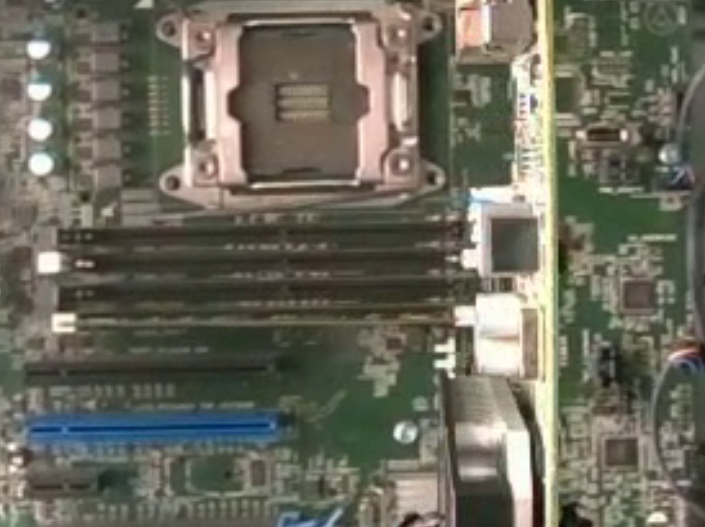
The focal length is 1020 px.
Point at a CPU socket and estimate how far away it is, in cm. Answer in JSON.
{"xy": [297, 88], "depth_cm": 36.6}
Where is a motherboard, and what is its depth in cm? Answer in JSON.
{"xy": [230, 204], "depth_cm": 36.6}
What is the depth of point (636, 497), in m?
0.376
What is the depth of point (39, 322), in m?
0.367
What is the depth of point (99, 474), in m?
0.366
